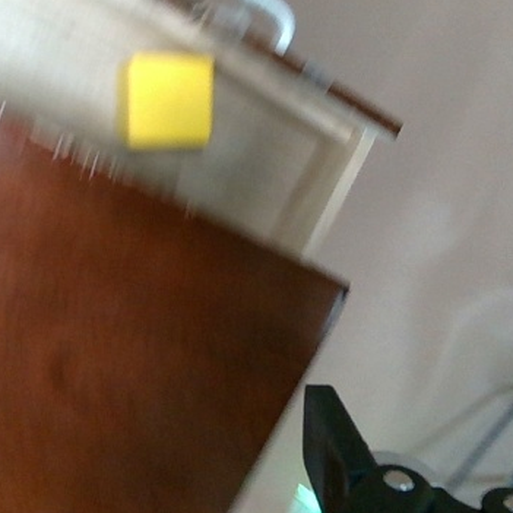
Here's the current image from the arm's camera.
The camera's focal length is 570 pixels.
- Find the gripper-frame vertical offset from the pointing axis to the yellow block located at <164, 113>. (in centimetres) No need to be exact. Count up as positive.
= 9
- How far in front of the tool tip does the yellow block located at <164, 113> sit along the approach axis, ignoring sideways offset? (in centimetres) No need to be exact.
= 21
